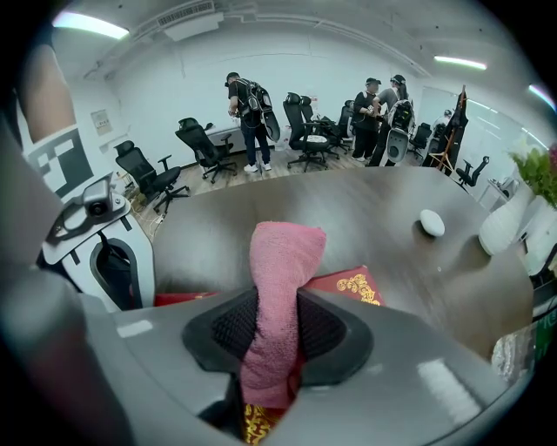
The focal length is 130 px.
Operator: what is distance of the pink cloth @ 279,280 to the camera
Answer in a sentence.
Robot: The camera is 10.0 cm from the pink cloth @ 279,280.
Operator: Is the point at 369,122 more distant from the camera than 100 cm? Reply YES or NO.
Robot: YES
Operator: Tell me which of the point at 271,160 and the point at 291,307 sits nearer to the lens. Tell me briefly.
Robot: Going with the point at 291,307.
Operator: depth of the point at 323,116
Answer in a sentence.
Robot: The camera is 188.0 cm from the point at 323,116.
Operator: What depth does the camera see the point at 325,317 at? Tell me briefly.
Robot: Roughly 6.4 cm from the viewpoint.
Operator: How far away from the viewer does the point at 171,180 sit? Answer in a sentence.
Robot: Its depth is about 143.3 cm.
